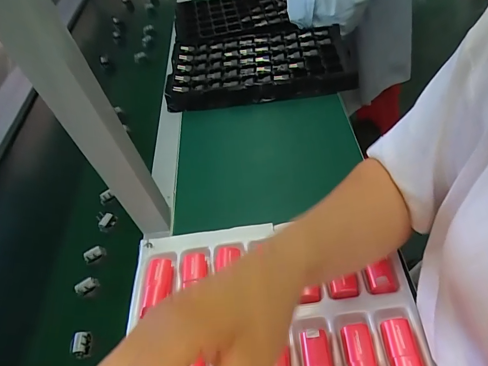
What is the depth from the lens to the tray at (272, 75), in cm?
74.0
